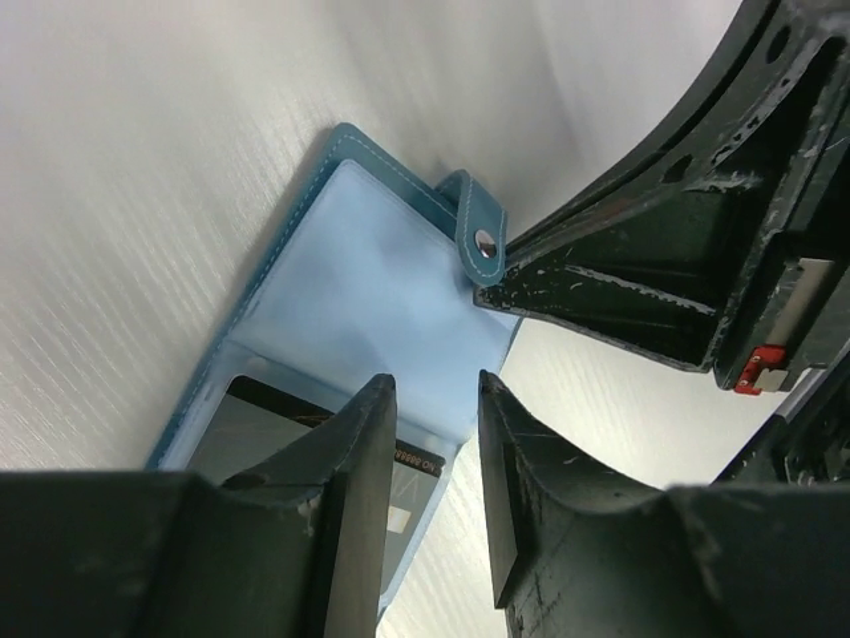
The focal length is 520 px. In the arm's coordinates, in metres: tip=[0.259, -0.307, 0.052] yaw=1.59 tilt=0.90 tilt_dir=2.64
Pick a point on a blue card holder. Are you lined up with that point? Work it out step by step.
Blue card holder: at (359, 293)
Going straight down, the gripper lands at: (389, 368)
Offset right in the image ≈ -0.011 m
Offset up in the image ≈ 0.025 m
Image right, in the arm's axes = (cos(yaw), sin(yaw)) = (cos(1.59), sin(1.59)) = (-0.019, 1.000)
Image up, in the arm's axes = (-sin(yaw), cos(yaw)) = (-1.000, -0.019)
Move = offset right · image right + offset up · image up = -0.011 · (-0.019, 1.000) + 0.025 · (-1.000, -0.019) = (-0.025, -0.011) m
New position = tip + move = (0.259, -0.307) + (-0.025, -0.011) = (0.234, -0.318) m
Length of the move = √((-0.025)² + (-0.011)²) = 0.027 m
Lined up (within 0.02 m)? 0.027 ≥ 0.02, so no
